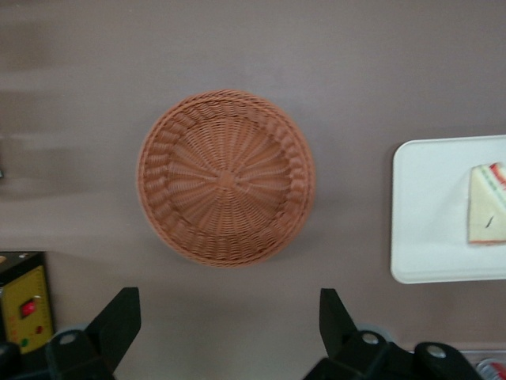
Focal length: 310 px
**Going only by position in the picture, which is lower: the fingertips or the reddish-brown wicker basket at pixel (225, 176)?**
the fingertips

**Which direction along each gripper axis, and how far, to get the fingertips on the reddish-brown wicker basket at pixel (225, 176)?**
left by 38 mm; up by 19 mm; forward by 389 mm

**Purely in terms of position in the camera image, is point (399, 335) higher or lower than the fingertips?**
lower

